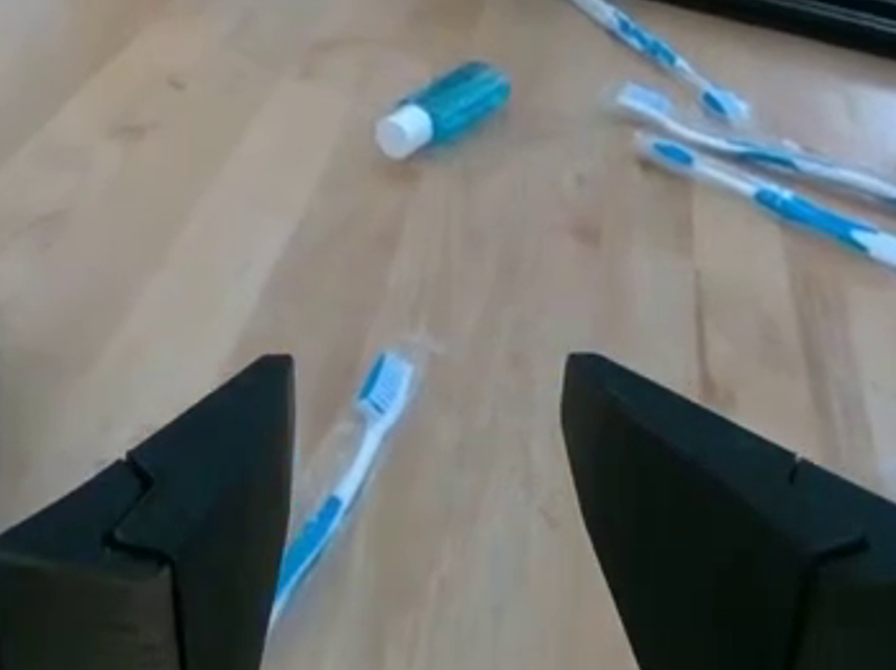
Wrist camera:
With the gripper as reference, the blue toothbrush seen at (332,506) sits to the left.
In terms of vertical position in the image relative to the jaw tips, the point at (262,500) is further down.
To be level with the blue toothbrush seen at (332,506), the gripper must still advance 13.6 centimeters.
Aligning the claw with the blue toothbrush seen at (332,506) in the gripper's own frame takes 1.6 centimeters left and 12.6 centimeters down.
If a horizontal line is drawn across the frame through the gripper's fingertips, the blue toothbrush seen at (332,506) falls below it.
